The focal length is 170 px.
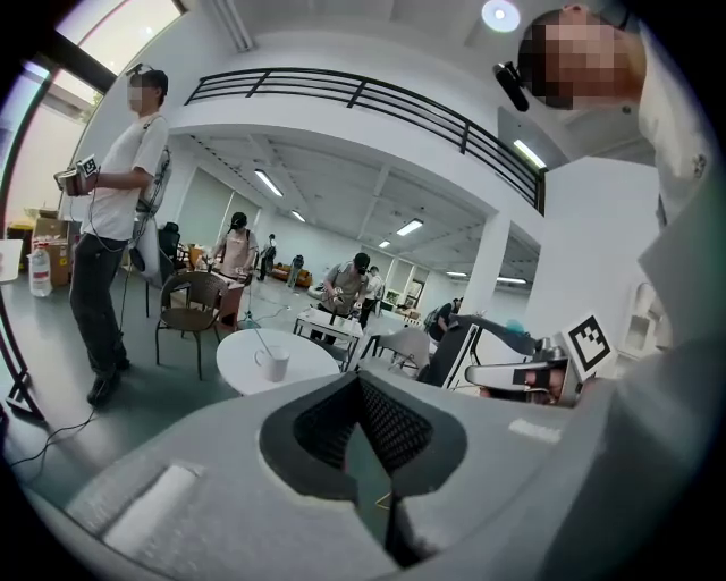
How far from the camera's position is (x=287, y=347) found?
76.8cm

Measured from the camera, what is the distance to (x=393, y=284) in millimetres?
5111

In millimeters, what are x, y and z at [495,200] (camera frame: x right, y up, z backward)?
(1649, 1043, -1625)

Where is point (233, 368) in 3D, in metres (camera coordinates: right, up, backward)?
(-0.444, -0.290, -0.485)

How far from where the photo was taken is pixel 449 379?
3.868 feet

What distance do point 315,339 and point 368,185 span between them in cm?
271.2

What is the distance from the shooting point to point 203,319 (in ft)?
3.383

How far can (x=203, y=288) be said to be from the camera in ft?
3.770

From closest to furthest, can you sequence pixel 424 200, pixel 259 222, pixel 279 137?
pixel 279 137 → pixel 424 200 → pixel 259 222

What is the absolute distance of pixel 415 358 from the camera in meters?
1.307

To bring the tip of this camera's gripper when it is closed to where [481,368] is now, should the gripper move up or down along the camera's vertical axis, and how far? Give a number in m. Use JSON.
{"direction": "down", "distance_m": 0.047}

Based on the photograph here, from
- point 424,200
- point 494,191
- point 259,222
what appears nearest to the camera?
point 494,191

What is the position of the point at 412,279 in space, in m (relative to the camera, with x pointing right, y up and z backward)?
(1.613, 0.190, -5.079)

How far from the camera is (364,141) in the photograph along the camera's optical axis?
4.852ft

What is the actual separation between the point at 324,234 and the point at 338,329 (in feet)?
13.787

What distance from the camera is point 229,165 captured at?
318.0 centimetres

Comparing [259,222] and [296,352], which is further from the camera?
[259,222]

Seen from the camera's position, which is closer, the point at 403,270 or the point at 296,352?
the point at 296,352

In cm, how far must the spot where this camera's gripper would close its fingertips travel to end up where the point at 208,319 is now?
151.9

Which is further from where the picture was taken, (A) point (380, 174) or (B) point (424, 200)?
(B) point (424, 200)

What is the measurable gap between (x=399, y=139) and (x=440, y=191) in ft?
3.589

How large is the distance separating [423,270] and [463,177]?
3630 mm

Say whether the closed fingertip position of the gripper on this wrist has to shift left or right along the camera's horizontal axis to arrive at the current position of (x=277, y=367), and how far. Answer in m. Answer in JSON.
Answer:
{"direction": "left", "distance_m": 0.281}

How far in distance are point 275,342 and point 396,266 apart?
15.458ft

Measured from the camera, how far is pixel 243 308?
298.7cm

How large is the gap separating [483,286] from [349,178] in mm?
2741

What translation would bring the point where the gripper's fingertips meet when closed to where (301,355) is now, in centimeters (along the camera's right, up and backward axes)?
(-28.1, -27.5, -63.6)
